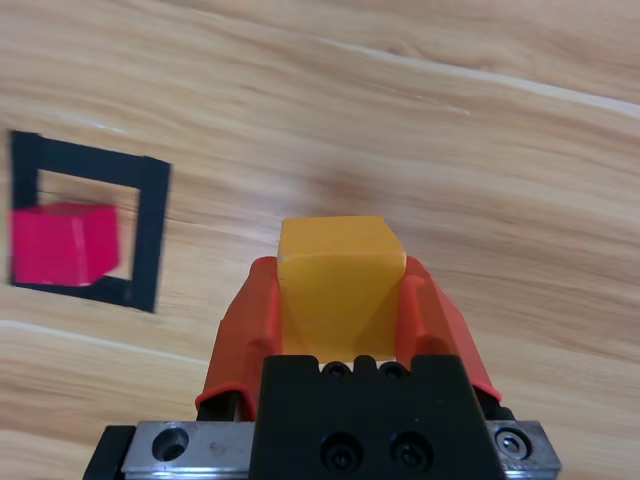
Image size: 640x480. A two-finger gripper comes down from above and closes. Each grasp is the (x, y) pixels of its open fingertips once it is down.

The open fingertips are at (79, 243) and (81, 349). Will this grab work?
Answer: No

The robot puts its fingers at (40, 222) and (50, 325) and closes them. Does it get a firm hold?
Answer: No

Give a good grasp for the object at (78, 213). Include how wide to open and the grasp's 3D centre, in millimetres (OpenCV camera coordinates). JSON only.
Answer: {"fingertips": [[78, 178], [82, 293]], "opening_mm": 75, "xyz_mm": [-149, -6, 242]}

